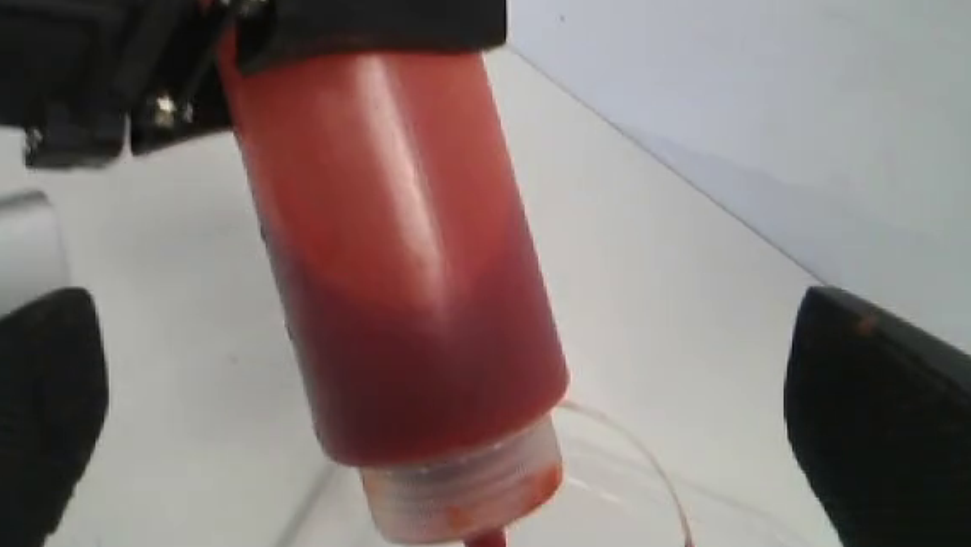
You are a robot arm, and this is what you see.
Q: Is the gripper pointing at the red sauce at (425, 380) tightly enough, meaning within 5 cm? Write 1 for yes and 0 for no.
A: 1
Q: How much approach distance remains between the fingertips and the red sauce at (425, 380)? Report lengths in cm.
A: 3.0
